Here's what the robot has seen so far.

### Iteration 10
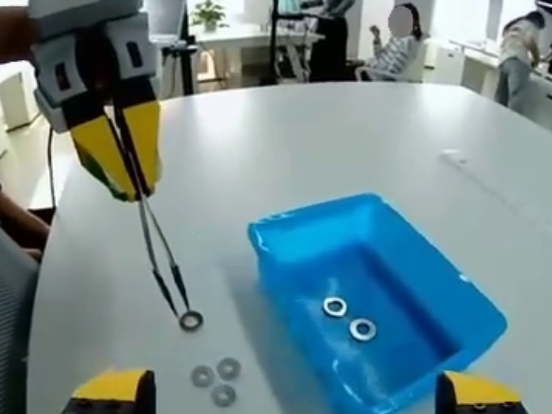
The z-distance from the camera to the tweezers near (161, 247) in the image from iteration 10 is 30.2 cm.

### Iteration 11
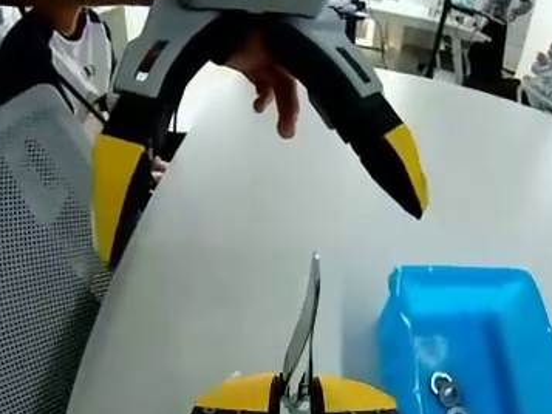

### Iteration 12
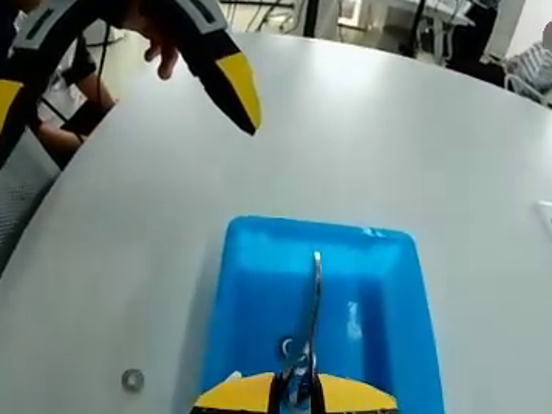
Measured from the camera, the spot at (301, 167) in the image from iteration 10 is 43.4 cm away.
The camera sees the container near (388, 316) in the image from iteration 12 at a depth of 20.8 cm.
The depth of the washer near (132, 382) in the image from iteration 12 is 17.3 cm.
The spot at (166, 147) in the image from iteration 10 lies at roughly 49.4 cm from the camera.
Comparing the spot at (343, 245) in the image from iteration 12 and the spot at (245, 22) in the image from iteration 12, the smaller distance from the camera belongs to the spot at (343, 245) in the image from iteration 12.
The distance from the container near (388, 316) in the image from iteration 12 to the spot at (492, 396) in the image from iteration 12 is 10.9 cm.
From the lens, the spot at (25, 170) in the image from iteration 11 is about 20.1 cm away.
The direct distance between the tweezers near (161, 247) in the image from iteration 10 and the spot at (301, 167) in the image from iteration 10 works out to 21.7 cm.
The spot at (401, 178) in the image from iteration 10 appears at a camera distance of 41.6 cm.
